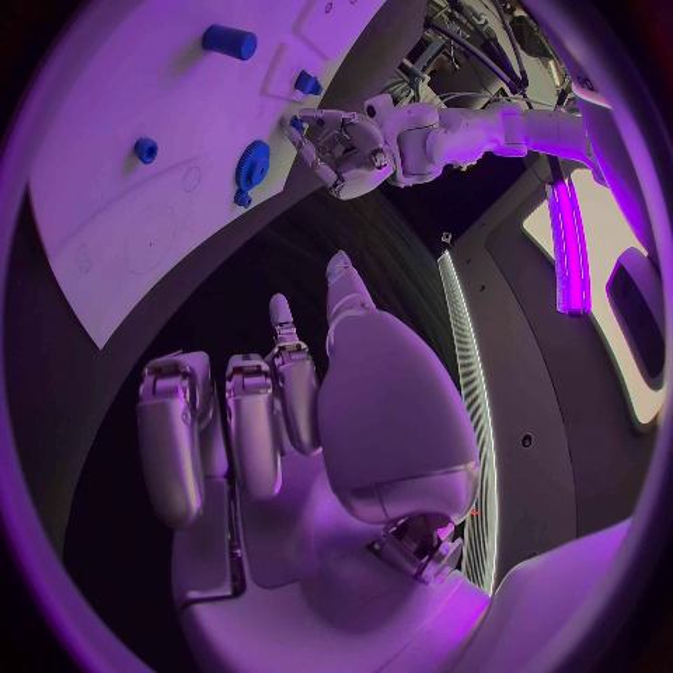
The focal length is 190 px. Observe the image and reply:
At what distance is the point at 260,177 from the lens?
215 millimetres

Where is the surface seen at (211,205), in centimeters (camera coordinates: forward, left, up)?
(18.7, 15.1, 13.0)

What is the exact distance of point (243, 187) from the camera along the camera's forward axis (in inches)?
8.06

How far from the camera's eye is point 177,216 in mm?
146

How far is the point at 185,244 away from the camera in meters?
0.181

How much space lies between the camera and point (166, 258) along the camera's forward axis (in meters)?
0.160

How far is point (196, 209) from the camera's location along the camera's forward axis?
6.64 inches

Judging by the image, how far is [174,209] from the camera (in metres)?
0.137

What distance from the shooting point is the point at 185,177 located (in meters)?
0.128

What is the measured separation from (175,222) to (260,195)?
0.158 m

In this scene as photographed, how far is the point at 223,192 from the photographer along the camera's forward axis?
194mm

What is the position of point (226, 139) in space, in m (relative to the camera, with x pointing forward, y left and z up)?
(0.143, 0.114, 0.170)

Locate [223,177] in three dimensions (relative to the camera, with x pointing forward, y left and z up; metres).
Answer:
(0.177, 0.131, 0.154)

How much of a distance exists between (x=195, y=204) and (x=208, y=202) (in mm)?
21
